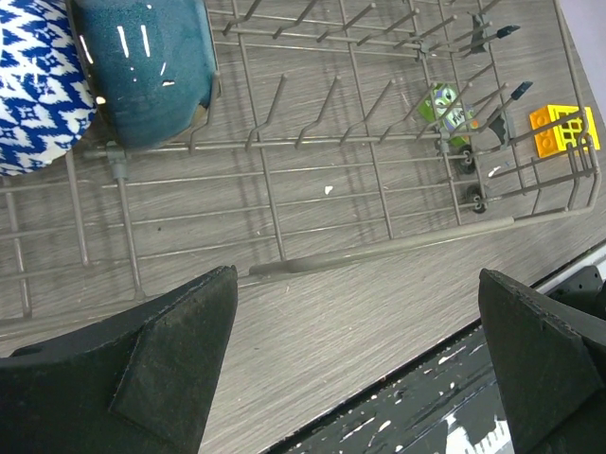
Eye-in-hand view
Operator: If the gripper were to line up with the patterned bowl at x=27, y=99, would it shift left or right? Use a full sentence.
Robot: With the gripper as reference, the patterned bowl at x=27, y=99 sits to the left.
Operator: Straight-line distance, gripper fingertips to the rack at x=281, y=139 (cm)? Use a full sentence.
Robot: The rack lies roughly 27.2 cm from the fingertips.
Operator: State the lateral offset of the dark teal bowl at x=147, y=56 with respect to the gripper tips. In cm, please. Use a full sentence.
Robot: Measured sideways from the fingers, the position of the dark teal bowl at x=147, y=56 is 11.6 cm to the left.
